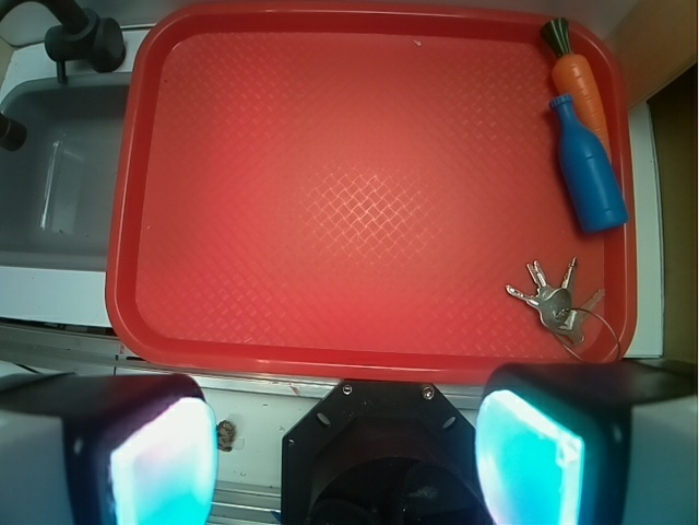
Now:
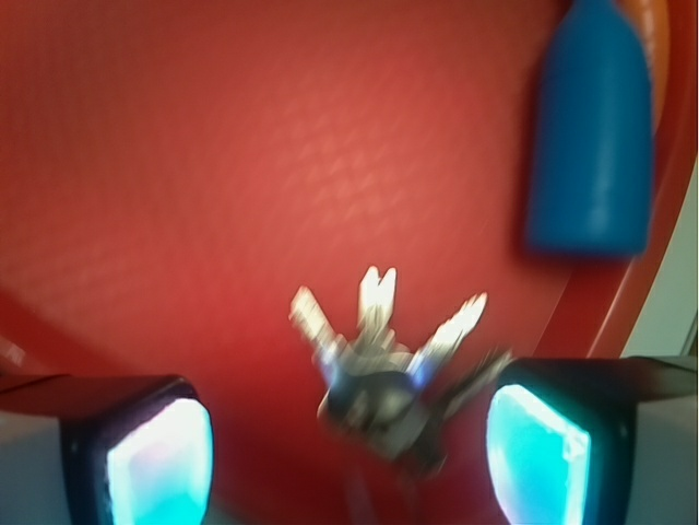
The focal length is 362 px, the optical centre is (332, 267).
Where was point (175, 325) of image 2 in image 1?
[461, 325]
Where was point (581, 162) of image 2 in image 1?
[593, 198]
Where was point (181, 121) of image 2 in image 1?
[425, 242]
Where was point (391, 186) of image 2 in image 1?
[520, 231]
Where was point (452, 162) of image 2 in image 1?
[539, 211]
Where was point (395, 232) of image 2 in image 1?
[530, 248]
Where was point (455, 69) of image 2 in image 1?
[523, 174]
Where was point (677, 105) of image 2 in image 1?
[618, 152]
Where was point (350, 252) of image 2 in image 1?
[516, 264]
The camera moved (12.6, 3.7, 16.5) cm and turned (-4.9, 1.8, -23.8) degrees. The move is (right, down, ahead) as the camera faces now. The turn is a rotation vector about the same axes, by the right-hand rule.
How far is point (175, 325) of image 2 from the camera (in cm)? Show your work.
In image 1: (461, 325)
Lens distortion: small
Corrected for the turn = (461, 325) rotated by (4.9, -1.8, 23.8) degrees = (420, 338)
Parallax in x = 420 - 175 = 245 px
Pixels from centre = 420 - 332 = 88 px
Depth = (focal length × move right - pixels from centre × move ahead) / parallax = (362 × 12.6 - 88 × 16.5) / 245 = (4561.2 - 1452) / 245 = 3109.2 / 245 = 12.7 cm
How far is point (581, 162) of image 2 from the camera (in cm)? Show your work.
In image 1: (593, 198)
Lens distortion: too large to triangulate
Depth by eye ≈ 9.3 cm
